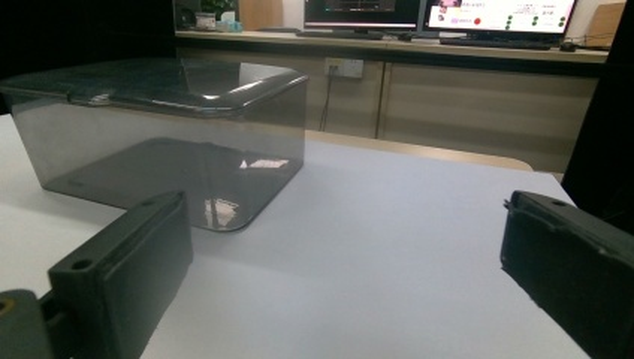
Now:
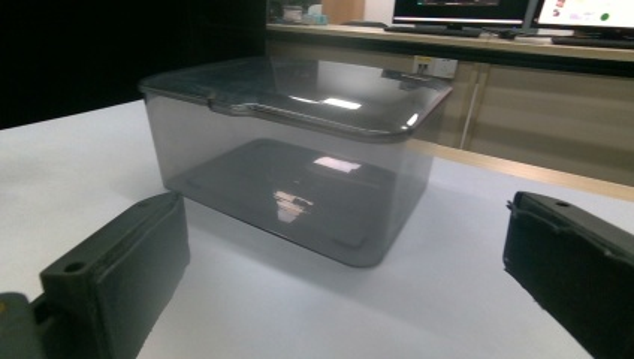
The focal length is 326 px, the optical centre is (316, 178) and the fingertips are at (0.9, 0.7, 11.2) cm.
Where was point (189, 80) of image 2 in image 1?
[54, 78]
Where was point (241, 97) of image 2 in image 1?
[98, 90]
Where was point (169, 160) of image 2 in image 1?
[43, 160]
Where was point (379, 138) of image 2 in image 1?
[219, 113]
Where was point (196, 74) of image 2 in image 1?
[64, 74]
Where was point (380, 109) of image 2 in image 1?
[225, 91]
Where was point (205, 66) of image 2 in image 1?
[80, 67]
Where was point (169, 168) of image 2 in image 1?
[44, 168]
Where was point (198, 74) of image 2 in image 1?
[65, 74]
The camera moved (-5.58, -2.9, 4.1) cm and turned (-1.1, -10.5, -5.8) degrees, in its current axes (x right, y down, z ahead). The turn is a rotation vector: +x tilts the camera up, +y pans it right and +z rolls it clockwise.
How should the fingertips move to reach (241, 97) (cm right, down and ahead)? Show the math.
Match in image 1: (98, 90)
Lens distortion: small
Corrected for the turn = (98, 90) rotated by (1.1, 10.5, 5.8) degrees = (184, 75)
Parallax in x = 184 - 241 = -57 px
Pixels from centre = 184 - 316 = -132 px
Depth = (focal length × move right - pixels from centre × move ahead) / parallax = (326 × (-5.58) - (-132) × 4.1) / (-57) = (-1819.08 - (-541.2)) / (-57) = -1277.88 / (-57) = 22.4 cm
Right of the camera = (x - centre x) × depth / focal length = (241 - 316) × 22.4 / 326 = -5.2 cm
Down from the camera = (y - centre y) × depth / focal length = (97 - 178) × 22.4 / 326 = -5.6 cm
Offset = (right, down, depth) - fingertips = (-5.2, -5.6, 22.4) - (0.9, 0.7, 11.2) = (-6.1, -6.3, 11.2) cm
If I closed now, would that point be between the fingertips? no
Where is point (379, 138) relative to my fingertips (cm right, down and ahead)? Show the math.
Match in image 1: (219, 113)
Lens distortion: small
Corrected for the turn = (219, 113) rotated by (1.1, 10.5, 5.8) degrees = (288, 103)
Parallax in x = 288 - 379 = -91 px
Pixels from centre = 288 - 316 = -28 px
Depth = (focal length × move right - pixels from centre × move ahead) / parallax = (326 × (-5.58) - (-28) × 4.1) / (-91) = (-1819.08 - (-114.8)) / (-91) = -1704.28 / (-91) = 18.7 cm
Right of the camera = (x - centre x) × depth / focal length = (379 - 316) × 18.7 / 326 = 3.6 cm
Down from the camera = (y - centre y) × depth / focal length = (138 - 178) × 18.7 / 326 = -2.3 cm
Offset = (right, down, depth) - fingertips = (3.6, -2.3, 18.7) - (0.9, 0.7, 11.2) = (2.7, -3.0, 7.5) cm
If I closed now, would that point be between the fingertips? no
